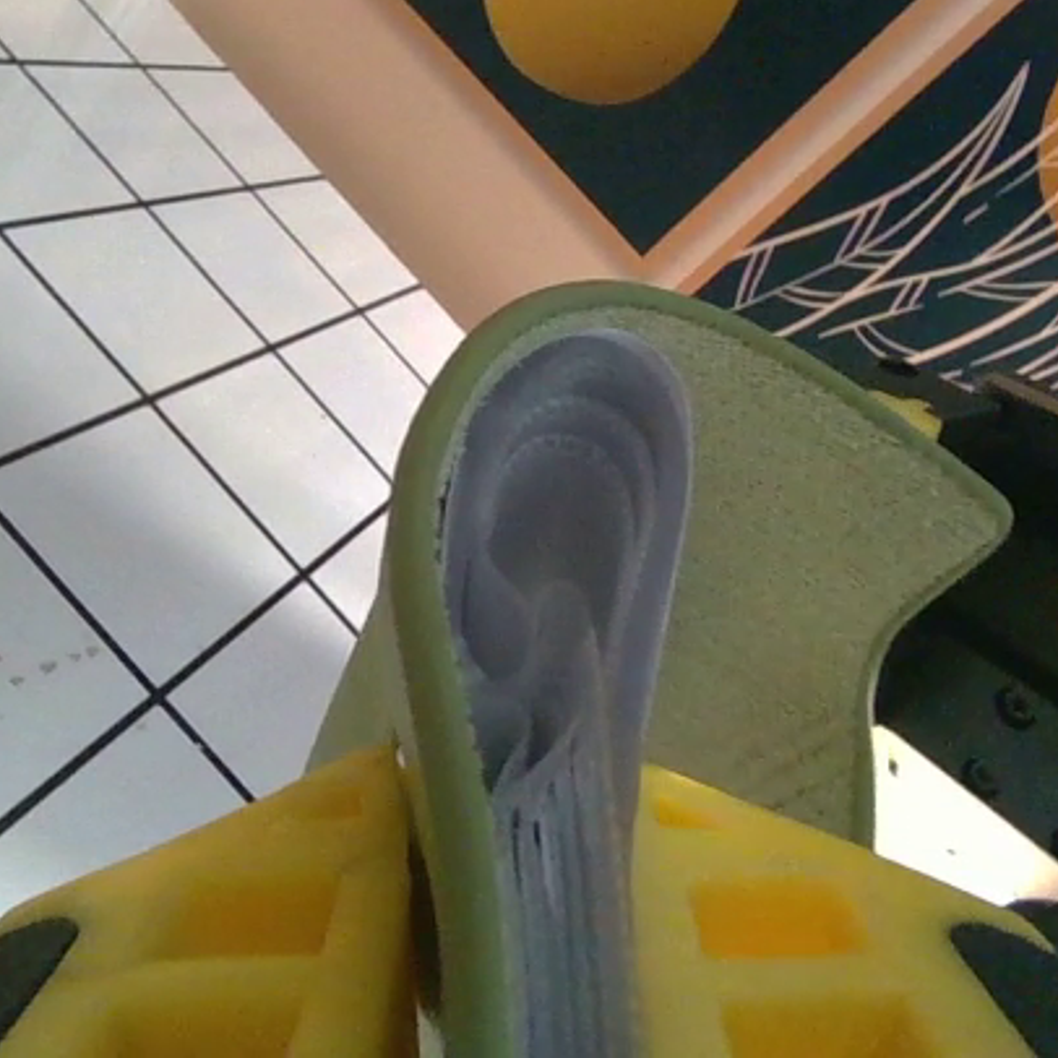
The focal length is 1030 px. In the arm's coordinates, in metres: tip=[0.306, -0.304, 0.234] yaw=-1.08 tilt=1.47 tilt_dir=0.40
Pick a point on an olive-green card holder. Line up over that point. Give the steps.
Olive-green card holder: at (806, 564)
Spot straight below the gripper: below the picture
Offset right in the picture ~ 0.042 m
Offset up in the picture ~ 0.051 m
Picture right, in the arm's axes = (cos(yaw), sin(yaw)) = (cos(-1.08), sin(-1.08)) = (0.471, -0.882)
Picture up, in the arm's axes = (-sin(yaw), cos(yaw)) = (0.882, 0.471)
Move = offset right * picture right + offset up * picture up = 0.042 * (0.471, -0.882) + 0.051 * (0.882, 0.471) = (0.065, -0.013) m
Goal = tip + move = (0.306, -0.304) + (0.065, -0.013) = (0.371, -0.317) m
Distance to move = sqrt(0.065**2 + (-0.013)**2) = 0.066 m
Already lined up (within 0.02 m)? 0.066 >= 0.02, so no
